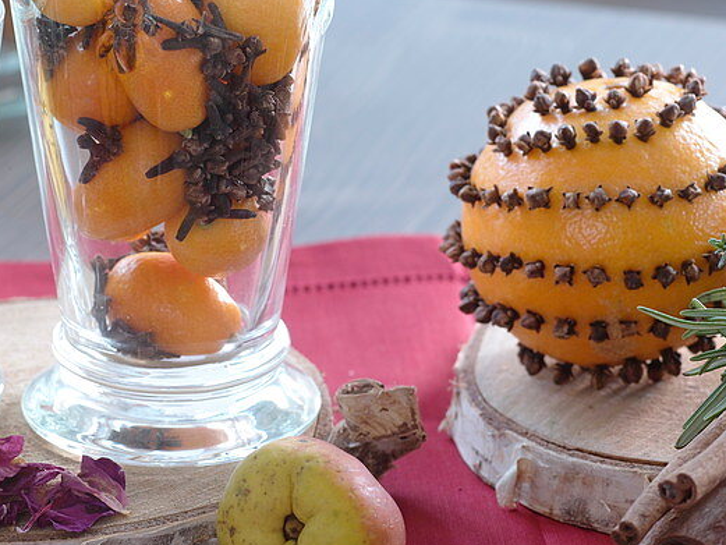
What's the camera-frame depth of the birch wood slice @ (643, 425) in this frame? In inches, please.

About 25.2 in.

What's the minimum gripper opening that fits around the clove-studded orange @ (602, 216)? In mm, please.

The clove-studded orange @ (602, 216): about 75 mm.

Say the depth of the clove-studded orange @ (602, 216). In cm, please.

The clove-studded orange @ (602, 216) sits about 63.1 cm away.

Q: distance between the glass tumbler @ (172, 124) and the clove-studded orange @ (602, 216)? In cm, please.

Estimated: 10.6 cm.

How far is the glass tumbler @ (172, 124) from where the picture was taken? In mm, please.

The camera is 594 mm from the glass tumbler @ (172, 124).

